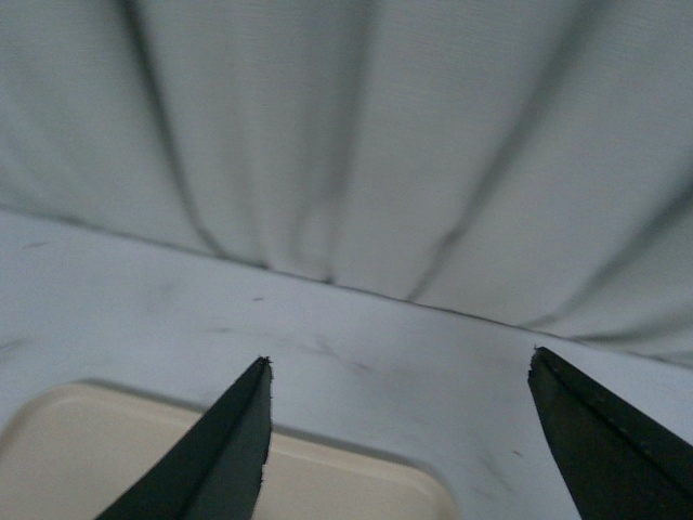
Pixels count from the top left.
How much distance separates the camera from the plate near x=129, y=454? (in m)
~0.287 metres

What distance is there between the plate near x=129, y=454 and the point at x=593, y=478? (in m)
~0.299 metres

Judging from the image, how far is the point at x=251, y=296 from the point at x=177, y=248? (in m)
~0.085 metres

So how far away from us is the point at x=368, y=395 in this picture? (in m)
~0.327 metres

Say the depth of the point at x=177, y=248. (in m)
~0.387 metres

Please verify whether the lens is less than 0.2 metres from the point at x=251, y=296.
no

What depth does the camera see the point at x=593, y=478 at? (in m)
~0.073 metres

